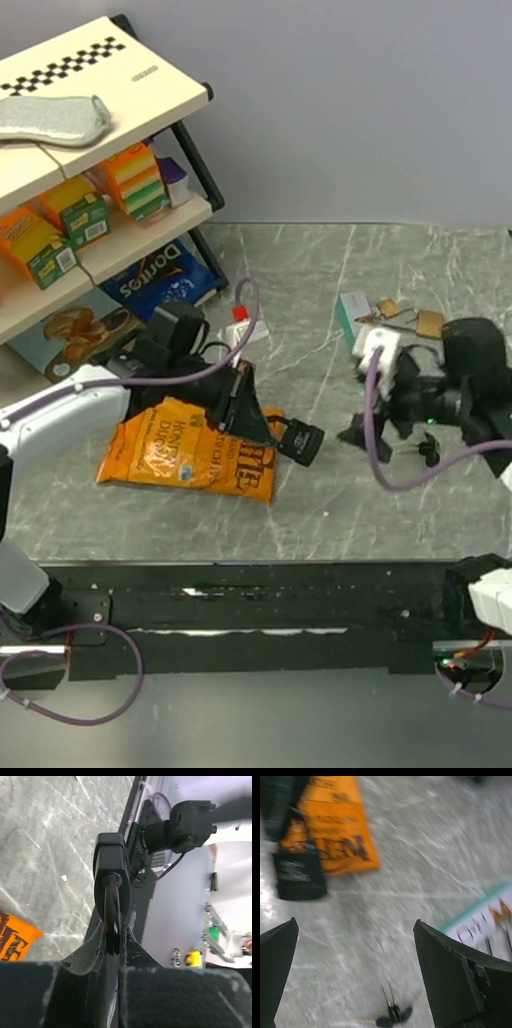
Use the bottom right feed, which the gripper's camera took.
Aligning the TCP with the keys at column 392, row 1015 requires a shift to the right.
